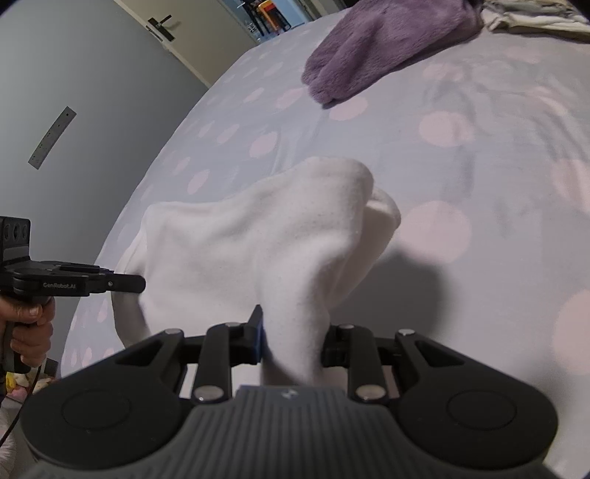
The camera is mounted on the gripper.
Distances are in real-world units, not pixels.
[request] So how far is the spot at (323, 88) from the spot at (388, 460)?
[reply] about 19.1 in
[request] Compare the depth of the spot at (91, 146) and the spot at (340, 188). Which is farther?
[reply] the spot at (91, 146)
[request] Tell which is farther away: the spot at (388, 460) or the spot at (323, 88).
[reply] the spot at (323, 88)
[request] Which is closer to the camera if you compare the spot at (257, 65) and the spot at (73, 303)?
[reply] the spot at (257, 65)
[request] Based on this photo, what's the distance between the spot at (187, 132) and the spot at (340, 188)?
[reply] about 35.2 in
